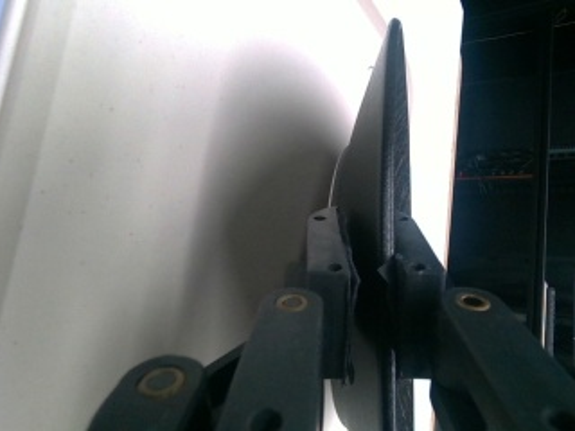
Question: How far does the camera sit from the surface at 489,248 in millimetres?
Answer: The depth is 1717 mm.

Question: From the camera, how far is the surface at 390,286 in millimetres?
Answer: 81 mm or so.

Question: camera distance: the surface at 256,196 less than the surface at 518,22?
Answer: Yes.

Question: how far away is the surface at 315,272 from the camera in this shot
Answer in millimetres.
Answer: I'd estimate 81 mm.

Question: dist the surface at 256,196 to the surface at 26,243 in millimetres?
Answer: Close to 93 mm.

